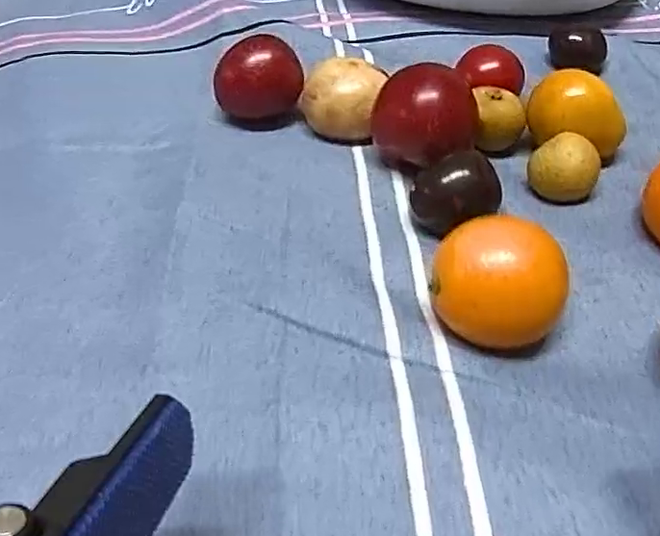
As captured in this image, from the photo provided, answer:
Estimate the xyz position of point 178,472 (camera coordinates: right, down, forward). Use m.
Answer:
(-0.031, 0.040, 0.109)

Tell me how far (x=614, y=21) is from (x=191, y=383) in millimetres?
326

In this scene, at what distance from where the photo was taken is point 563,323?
170 mm

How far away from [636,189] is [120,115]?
23.2 cm

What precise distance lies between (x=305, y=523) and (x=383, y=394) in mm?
42

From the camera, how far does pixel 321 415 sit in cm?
15.2

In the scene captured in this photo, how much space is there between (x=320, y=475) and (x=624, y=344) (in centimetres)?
9.9

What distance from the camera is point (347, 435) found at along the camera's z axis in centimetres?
14.7

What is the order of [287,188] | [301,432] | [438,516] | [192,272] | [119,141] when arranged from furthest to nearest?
[119,141] → [287,188] → [192,272] → [301,432] → [438,516]

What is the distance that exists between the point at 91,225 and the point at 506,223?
0.491 ft

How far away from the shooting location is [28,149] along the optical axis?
254 millimetres

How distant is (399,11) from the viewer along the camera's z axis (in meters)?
0.326

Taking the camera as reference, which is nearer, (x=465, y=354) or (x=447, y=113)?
(x=465, y=354)

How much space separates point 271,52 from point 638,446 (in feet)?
0.659

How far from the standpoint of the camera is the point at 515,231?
15.3 centimetres

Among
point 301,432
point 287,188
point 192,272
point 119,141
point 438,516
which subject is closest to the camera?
point 438,516

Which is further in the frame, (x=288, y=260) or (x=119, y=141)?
(x=119, y=141)

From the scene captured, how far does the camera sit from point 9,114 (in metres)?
0.277

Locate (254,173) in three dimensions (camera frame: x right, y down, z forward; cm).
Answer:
(-3.0, -3.6, 22.8)

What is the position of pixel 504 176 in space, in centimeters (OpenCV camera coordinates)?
(6.8, -3.6, 22.2)

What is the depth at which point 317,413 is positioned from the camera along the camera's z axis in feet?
0.498

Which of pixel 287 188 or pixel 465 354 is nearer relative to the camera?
pixel 465 354

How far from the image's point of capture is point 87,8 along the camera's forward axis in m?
0.371
